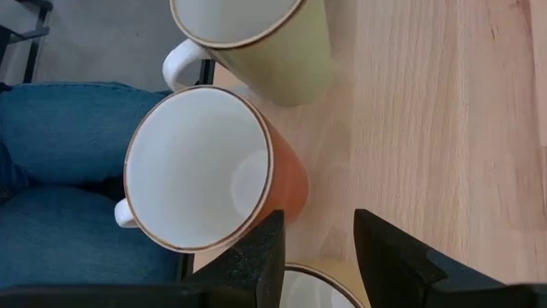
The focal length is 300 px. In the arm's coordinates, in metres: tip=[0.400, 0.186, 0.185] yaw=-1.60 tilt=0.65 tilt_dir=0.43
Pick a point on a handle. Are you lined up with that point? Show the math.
Handle: at (188, 52)
Going straight down, the gripper lands at: (364, 227)
Gap right in the image ≈ -0.094 m
Gap up in the image ≈ 0.107 m
Image right, in the arm's axes = (cos(yaw), sin(yaw)) = (cos(-1.60), sin(-1.60)) = (-0.029, -1.000)
Image up, in the arm's axes = (-sin(yaw), cos(yaw)) = (1.000, -0.029)
Move = gap right × image right + gap up × image up = -0.094 × (-0.029, -1.000) + 0.107 × (1.000, -0.029) = (0.110, 0.091) m
Goal = tip + move = (0.400, 0.186) + (0.110, 0.091) = (0.510, 0.277) m
Length of the move = √(0.110² + 0.091²) = 0.143 m
Lined up (within 0.02 m)? 0.143 ≥ 0.02, so no
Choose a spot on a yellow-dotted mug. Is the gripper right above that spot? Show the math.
Yellow-dotted mug: at (264, 36)
Going straight down, the gripper lands at: (364, 227)
Gap right in the image ≈ -0.038 m
Gap up in the image ≈ 0.102 m
Image right, in the arm's axes = (cos(yaw), sin(yaw)) = (cos(-1.60), sin(-1.60)) = (-0.029, -1.000)
Image up, in the arm's axes = (-sin(yaw), cos(yaw)) = (1.000, -0.029)
Move = gap right × image right + gap up × image up = -0.038 × (-0.029, -1.000) + 0.102 × (1.000, -0.029) = (0.103, 0.035) m
Goal = tip + move = (0.400, 0.186) + (0.103, 0.035) = (0.503, 0.221) m
Length of the move = √(0.103² + 0.035²) = 0.109 m
Lined up (within 0.02 m)? 0.109 ≥ 0.02, so no
